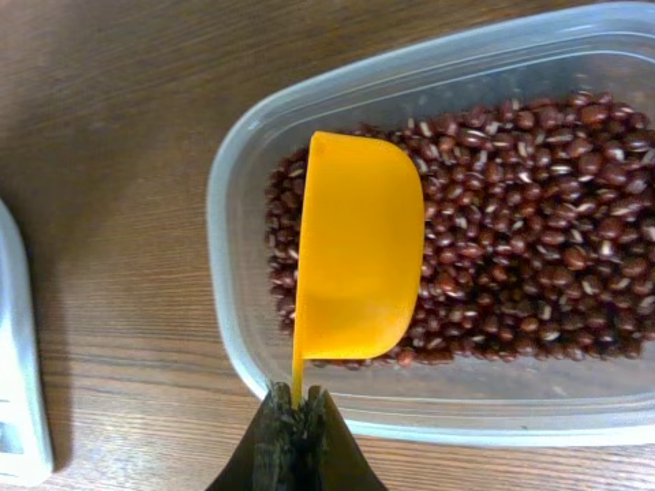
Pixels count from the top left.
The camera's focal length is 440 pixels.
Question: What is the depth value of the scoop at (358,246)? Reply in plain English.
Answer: It's about 10.6 centimetres away.

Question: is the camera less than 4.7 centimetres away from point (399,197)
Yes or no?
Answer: no

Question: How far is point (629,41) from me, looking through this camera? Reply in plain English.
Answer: Somewhere near 12.2 centimetres.

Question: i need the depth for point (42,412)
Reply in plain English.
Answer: Depth: 29.1 centimetres.

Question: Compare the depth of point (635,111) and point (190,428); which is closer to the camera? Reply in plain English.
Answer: The closer one is point (635,111).

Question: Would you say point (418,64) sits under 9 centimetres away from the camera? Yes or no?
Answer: no

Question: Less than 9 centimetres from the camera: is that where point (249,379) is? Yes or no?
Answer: no

